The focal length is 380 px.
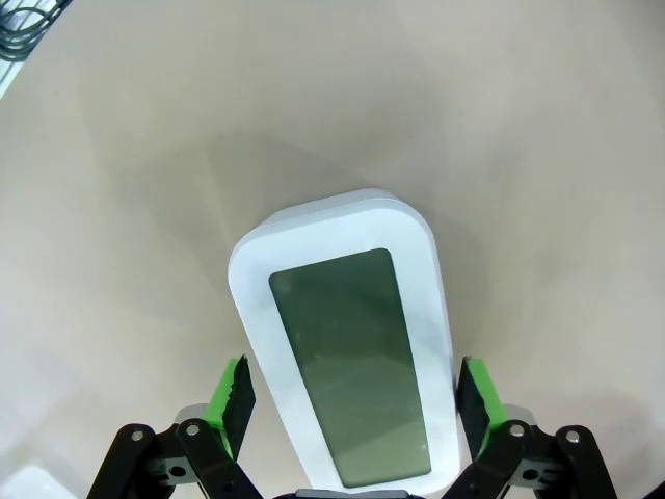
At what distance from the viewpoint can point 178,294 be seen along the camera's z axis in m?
0.156

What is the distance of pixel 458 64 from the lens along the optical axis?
120mm

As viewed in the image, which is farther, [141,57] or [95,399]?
[95,399]

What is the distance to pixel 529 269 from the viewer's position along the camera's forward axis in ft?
0.462

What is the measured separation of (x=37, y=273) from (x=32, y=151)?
0.065 m

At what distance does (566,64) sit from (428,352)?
0.124 metres

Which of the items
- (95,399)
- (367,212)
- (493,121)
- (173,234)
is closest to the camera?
(367,212)

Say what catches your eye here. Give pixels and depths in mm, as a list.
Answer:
- clock (348,344): 115 mm

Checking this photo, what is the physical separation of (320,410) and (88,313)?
12.4 centimetres

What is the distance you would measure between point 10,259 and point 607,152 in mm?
303

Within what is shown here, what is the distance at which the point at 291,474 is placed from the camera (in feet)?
0.639

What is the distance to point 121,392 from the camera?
6.89 inches

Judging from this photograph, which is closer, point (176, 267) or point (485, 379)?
point (485, 379)

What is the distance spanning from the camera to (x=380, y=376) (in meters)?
0.120

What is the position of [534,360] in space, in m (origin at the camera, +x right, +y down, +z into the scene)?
(0.098, 0.046, 0.153)

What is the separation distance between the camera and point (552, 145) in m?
0.124

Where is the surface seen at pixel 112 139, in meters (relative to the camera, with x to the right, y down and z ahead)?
(-0.090, -0.052, 0.139)

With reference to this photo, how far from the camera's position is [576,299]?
0.465ft
